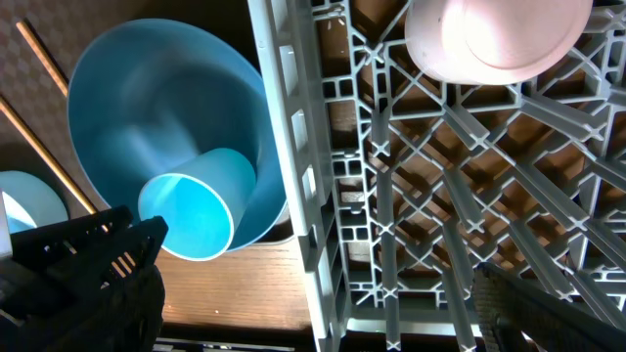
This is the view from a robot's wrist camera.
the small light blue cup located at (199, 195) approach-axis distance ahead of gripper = 17.5 cm
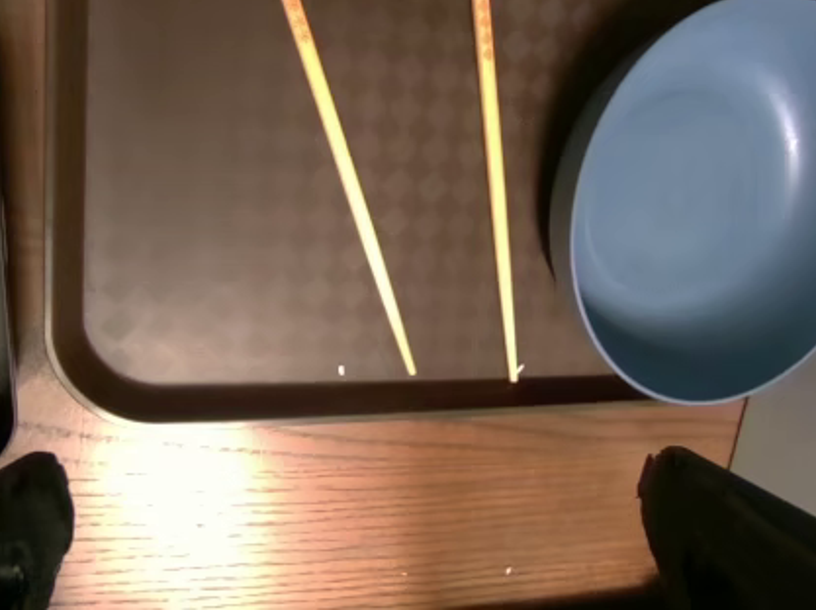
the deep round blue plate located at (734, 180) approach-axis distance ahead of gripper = 27.0 cm
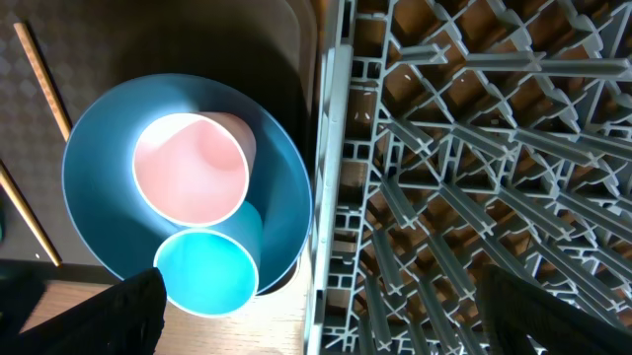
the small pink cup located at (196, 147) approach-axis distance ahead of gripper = 18.5 cm
